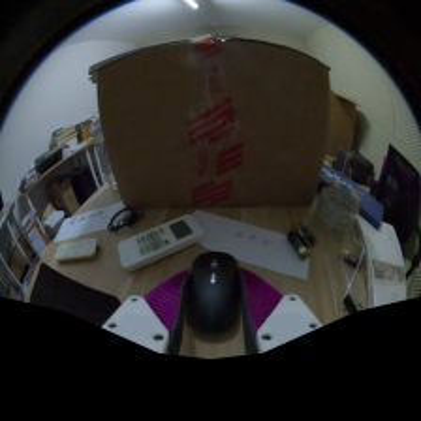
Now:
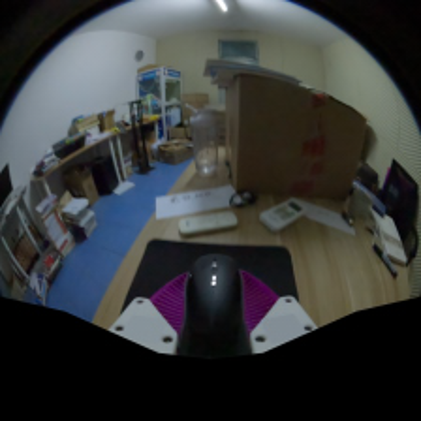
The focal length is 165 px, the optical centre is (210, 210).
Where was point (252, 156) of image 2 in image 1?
[122, 163]
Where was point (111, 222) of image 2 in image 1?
hidden
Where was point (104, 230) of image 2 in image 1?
hidden
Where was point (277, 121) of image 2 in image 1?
[136, 105]
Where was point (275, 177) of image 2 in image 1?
[161, 185]
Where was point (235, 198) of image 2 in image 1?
[118, 217]
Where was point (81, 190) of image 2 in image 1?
[62, 202]
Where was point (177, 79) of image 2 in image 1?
hidden
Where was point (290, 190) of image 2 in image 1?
[192, 200]
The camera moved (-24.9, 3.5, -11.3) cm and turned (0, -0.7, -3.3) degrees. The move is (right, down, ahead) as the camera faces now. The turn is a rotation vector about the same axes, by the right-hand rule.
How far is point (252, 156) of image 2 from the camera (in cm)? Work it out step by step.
In image 1: (122, 163)
Lens distortion: too large to triangulate
Depth by eye ≈ 37.0 cm
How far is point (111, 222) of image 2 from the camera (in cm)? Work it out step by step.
In image 1: hidden, so can't triangulate
Depth by eye ≈ 140.7 cm
